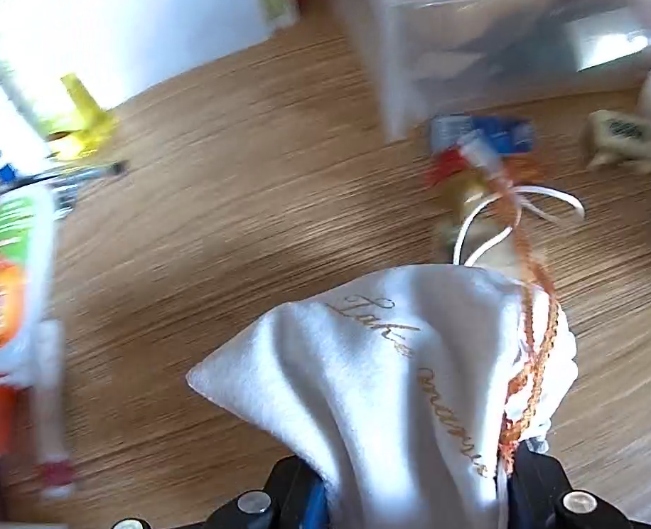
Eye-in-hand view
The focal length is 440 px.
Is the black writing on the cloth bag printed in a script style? The writing is in a script style, but it is gold or tan rather than black.
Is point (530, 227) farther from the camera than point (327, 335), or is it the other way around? Probably point (530, 227).
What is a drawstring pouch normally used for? It is used to hold and carry small items, with a cord that pulls the opening closed.
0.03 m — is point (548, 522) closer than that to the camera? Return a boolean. false
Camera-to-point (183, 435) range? Maybe 0.156 m.
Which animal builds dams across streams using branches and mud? The beaver
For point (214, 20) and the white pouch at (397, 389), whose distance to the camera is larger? My answer is point (214, 20).
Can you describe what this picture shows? A robot gripper is at a white cloth bag with gold lettering and an orange cord, above a wood-grain surface with a clear plastic container and various small items around it.
